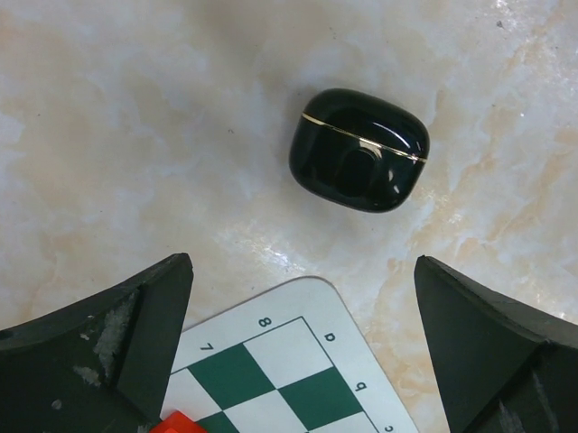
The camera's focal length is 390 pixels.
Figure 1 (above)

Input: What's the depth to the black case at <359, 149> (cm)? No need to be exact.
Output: 15
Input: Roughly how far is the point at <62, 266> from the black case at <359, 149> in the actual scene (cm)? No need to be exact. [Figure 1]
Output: 16
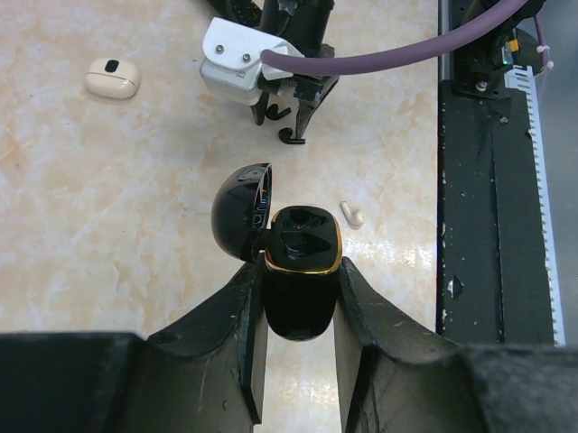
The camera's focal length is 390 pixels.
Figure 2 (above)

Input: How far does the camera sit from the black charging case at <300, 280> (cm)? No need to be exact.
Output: 11
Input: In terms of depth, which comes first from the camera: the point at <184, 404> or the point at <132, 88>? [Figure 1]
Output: point at <132, 88>
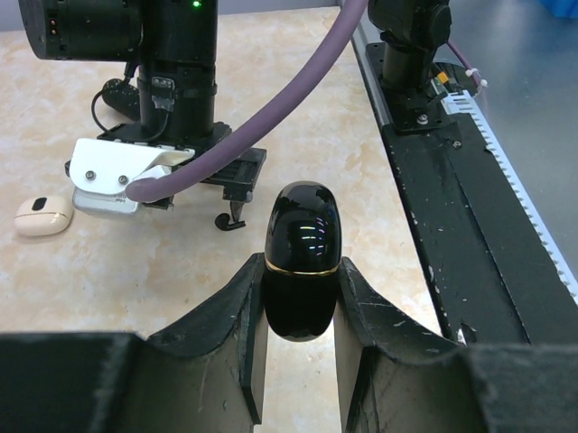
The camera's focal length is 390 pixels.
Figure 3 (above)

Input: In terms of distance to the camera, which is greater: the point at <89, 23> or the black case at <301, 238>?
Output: point at <89, 23>
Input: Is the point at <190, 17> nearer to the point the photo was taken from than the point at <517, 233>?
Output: yes
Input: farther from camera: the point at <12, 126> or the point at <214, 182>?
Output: point at <12, 126>
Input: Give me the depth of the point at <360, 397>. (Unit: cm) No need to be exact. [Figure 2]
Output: 7
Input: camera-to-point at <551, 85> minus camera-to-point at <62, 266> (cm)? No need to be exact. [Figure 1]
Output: -5
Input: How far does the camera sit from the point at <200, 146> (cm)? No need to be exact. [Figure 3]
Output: 30
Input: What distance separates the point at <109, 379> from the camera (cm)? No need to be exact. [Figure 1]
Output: 9
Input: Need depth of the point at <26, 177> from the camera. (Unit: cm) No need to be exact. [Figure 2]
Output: 39
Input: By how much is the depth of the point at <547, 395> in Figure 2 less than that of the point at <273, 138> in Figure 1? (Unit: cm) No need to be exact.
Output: 14
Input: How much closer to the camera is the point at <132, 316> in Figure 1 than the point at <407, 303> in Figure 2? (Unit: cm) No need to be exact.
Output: 28
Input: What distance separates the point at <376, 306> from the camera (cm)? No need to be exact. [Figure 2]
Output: 9
